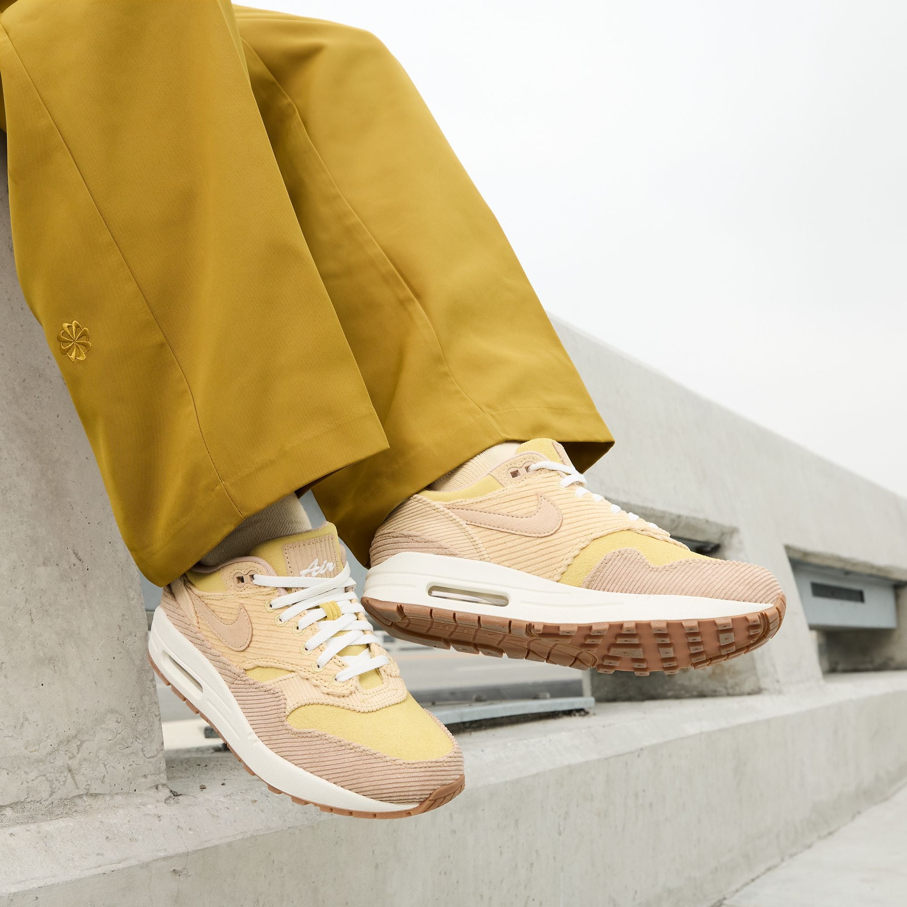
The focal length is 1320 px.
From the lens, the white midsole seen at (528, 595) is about 85.8 centimeters away.
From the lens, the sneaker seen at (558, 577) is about 86.4 centimeters away.
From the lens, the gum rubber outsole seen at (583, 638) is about 84.2 centimeters away.
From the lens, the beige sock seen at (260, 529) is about 85.1 centimeters away.
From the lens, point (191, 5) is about 83.1 centimeters away.
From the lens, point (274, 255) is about 82.5 centimeters away.
